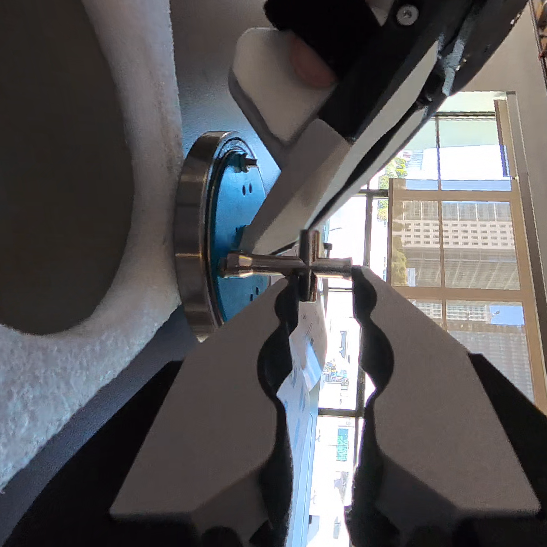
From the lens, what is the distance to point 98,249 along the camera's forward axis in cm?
13.3

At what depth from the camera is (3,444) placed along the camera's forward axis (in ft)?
0.266

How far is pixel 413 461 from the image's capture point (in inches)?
2.56

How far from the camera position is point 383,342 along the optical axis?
0.095 m

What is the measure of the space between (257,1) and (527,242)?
428.9 cm

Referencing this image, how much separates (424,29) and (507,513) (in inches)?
4.81

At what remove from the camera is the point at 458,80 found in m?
0.171

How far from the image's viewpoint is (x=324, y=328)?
21.91 inches

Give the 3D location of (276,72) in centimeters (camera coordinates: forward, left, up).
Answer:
(15.2, -0.4, 6.9)

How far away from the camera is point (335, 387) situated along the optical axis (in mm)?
3607

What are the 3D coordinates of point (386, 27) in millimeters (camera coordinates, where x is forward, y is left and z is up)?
(122, -34, 70)

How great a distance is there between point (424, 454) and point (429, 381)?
0.064ft

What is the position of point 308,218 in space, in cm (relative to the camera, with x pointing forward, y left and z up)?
(15.6, -1.6, 1.9)

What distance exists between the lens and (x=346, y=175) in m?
0.154

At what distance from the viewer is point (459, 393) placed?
0.078m
